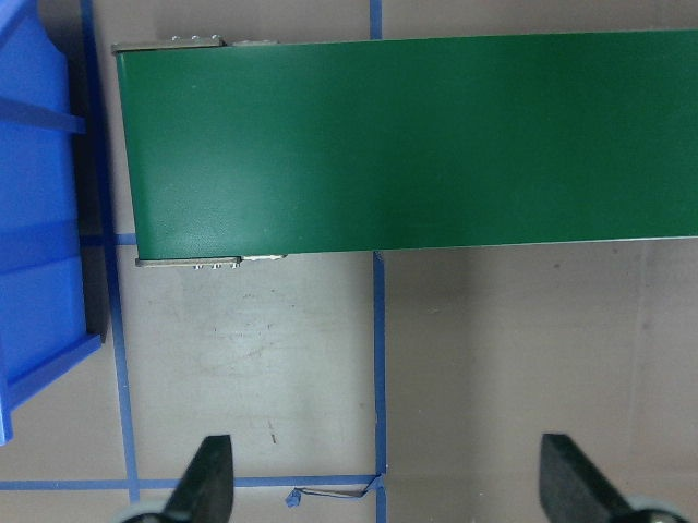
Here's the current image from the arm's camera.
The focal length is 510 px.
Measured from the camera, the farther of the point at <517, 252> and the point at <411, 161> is the point at <517, 252>.
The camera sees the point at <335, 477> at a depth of 19in.
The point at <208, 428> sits 19in from the camera.
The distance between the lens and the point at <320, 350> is 18in.
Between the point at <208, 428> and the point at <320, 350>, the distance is 5in.
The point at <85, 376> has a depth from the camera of 19in.
